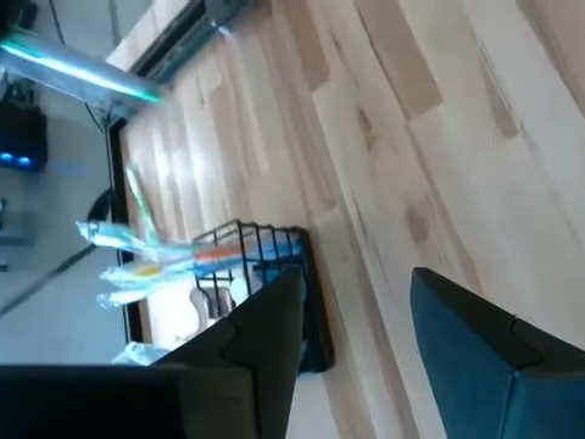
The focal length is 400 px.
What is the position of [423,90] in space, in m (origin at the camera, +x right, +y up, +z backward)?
(0.128, 0.125, -0.376)

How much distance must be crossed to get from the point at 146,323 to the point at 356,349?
1.232ft

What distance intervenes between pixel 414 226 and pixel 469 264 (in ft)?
0.200

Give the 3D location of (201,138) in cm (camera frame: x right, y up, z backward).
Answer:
(-13.4, 12.1, -60.2)

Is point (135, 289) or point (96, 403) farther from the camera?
point (135, 289)

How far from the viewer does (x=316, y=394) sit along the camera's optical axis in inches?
16.17

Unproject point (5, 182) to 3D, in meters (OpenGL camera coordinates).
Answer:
(-2.727, 0.354, -3.951)

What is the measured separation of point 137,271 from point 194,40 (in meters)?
0.410

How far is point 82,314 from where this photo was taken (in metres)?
2.822

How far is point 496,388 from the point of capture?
6.1cm

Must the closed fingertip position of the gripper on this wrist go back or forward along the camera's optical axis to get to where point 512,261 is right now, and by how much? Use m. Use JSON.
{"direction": "forward", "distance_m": 0.197}

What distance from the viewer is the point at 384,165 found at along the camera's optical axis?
1.293ft

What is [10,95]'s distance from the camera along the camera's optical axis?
3.873 meters

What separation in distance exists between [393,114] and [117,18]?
10.577 feet

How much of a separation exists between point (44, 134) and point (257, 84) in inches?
148.41

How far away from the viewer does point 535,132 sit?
0.306 m

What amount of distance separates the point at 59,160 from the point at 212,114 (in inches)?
132.03

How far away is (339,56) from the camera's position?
0.452 metres

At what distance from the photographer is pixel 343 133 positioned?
1.421 ft

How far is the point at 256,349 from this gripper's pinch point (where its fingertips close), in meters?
0.051

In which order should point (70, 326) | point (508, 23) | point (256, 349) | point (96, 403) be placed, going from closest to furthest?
point (96, 403), point (256, 349), point (508, 23), point (70, 326)

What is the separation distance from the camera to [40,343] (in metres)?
3.185

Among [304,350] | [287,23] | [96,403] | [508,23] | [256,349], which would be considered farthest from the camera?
[287,23]

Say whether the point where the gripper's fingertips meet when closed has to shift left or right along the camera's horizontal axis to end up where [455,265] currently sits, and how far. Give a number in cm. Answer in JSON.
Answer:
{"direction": "right", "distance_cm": 12.4}

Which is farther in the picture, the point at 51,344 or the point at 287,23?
the point at 51,344

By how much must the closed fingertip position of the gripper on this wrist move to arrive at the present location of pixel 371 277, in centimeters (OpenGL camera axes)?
(6.0, -3.7, -27.9)
